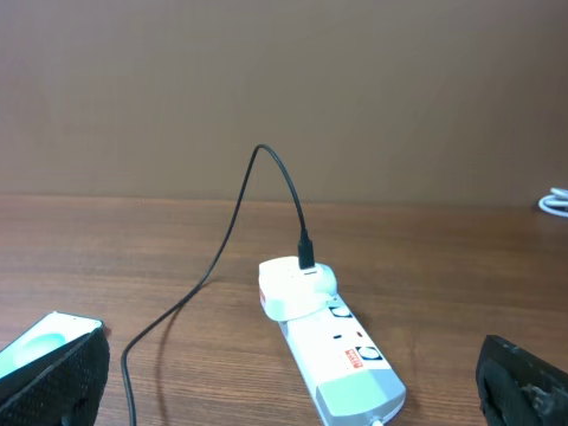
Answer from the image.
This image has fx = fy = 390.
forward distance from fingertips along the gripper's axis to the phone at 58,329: 0.21 m
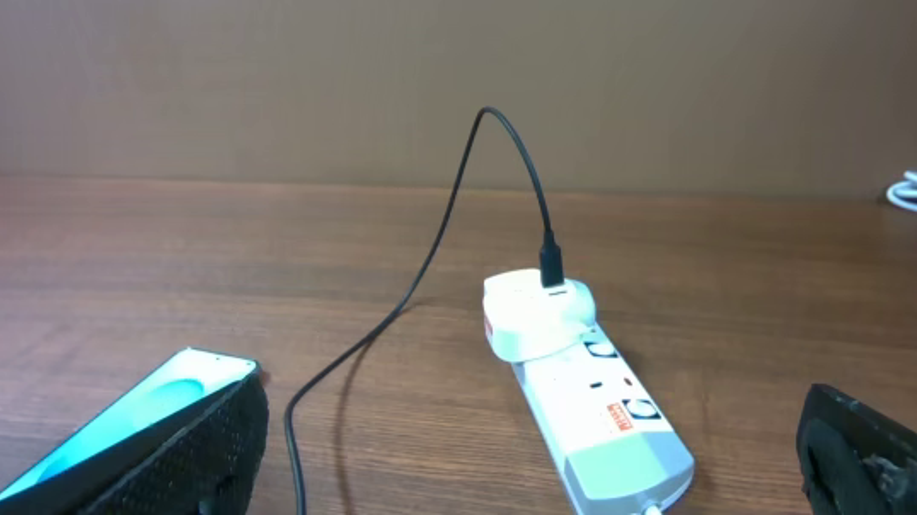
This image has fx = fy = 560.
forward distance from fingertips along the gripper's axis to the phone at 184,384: 0.20 m
